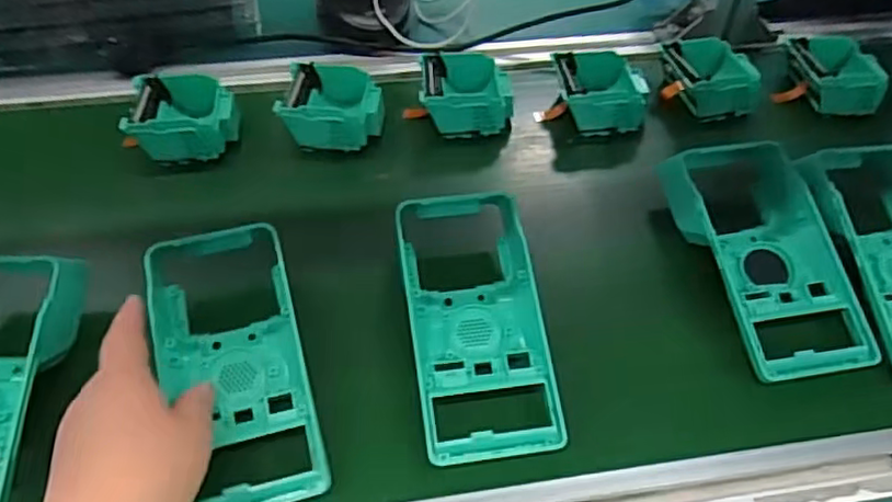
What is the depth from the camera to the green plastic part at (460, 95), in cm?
60.5
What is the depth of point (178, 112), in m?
0.549
